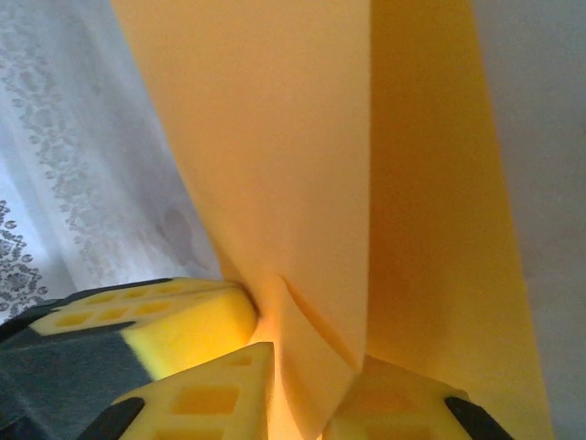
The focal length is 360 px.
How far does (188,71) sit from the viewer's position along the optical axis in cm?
9.8

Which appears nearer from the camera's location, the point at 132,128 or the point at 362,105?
the point at 362,105

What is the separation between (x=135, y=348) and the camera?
0.306 ft

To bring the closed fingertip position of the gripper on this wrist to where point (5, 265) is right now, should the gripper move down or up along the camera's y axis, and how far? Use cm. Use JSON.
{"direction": "down", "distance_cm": 3.1}

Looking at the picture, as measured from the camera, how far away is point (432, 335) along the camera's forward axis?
0.07m

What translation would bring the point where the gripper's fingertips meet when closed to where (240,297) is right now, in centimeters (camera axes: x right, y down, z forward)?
(-1.8, -1.1, 2.4)

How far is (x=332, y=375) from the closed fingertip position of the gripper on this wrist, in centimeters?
2.3

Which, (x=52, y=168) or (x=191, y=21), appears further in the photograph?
(x=52, y=168)

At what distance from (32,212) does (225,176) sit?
634mm

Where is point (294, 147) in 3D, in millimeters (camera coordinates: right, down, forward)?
(0, -16, 77)

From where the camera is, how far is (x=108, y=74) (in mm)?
145

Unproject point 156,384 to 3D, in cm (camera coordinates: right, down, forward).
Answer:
(-2.6, 3.1, 6.8)

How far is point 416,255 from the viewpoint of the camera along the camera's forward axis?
66 millimetres

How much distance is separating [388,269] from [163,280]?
99mm

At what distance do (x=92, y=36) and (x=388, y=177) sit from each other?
143 mm

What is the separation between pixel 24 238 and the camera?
1.919 ft

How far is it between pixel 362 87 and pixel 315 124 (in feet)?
0.04

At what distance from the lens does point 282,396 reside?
8.8cm

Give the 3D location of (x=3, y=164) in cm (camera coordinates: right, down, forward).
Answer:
(-45.9, -9.4, 56.3)

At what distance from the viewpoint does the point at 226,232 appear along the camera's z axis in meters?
0.12

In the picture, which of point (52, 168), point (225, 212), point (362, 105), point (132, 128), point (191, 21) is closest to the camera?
point (362, 105)

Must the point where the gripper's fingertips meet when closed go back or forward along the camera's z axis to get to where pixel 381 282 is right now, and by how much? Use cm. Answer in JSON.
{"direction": "back", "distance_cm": 1.9}

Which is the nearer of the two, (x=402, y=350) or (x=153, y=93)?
(x=402, y=350)

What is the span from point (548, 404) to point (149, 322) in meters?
0.09

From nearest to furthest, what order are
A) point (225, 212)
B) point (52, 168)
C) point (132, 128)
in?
1. point (225, 212)
2. point (132, 128)
3. point (52, 168)

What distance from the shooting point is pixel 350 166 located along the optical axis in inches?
2.68
